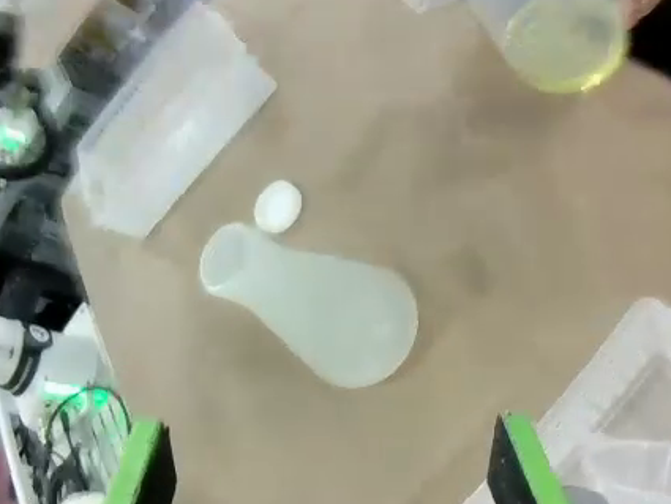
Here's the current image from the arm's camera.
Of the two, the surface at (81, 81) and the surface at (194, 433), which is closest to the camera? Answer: The surface at (194, 433) is closer.
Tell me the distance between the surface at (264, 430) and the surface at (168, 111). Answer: approx 0.515 m
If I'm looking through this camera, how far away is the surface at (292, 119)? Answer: 0.629 m or so.
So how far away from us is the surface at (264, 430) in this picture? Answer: Somewhere near 0.489 m.
